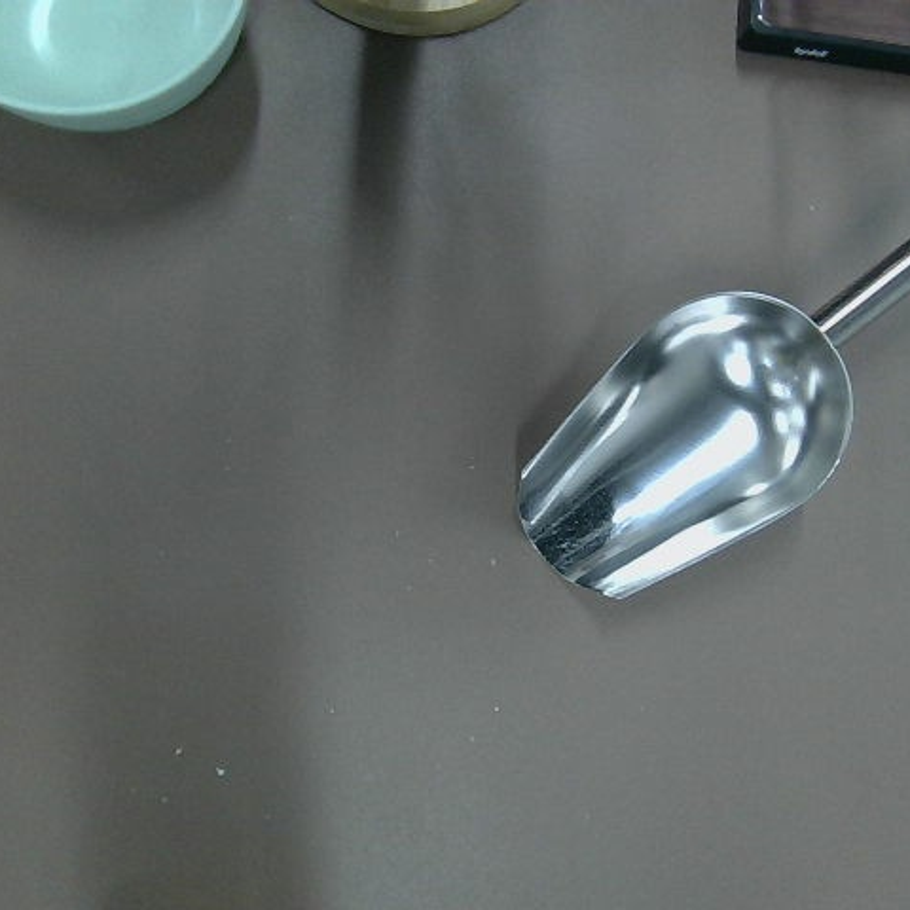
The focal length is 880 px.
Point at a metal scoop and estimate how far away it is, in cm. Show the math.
Position in the image: (708, 435)
Edges: (695, 301), (842, 449)
Apparent size = sqrt((842 - 695)**2 + (449 - 301)**2) = 209 px
Physical size ~ 8.7 cm
Depth = focal length * physical size / apparent size = 880 * 8.7 / 209 = 36.6 cm
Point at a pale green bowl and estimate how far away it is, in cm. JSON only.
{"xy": [76, 65], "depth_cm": 37.1}
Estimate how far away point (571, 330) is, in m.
0.40
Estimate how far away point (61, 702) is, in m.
0.36
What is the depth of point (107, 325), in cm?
37.6
